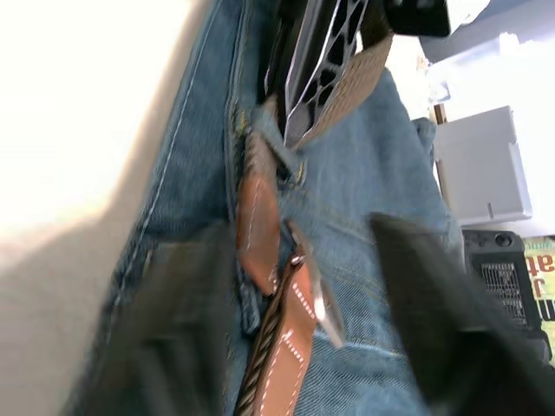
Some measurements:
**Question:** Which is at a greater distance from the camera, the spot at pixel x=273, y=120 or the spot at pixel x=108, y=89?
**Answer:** Looks like the spot at pixel x=273, y=120.

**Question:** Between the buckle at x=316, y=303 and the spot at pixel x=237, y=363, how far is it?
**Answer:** approx 3.3 cm

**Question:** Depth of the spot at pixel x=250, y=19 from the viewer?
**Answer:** 15.4 cm.

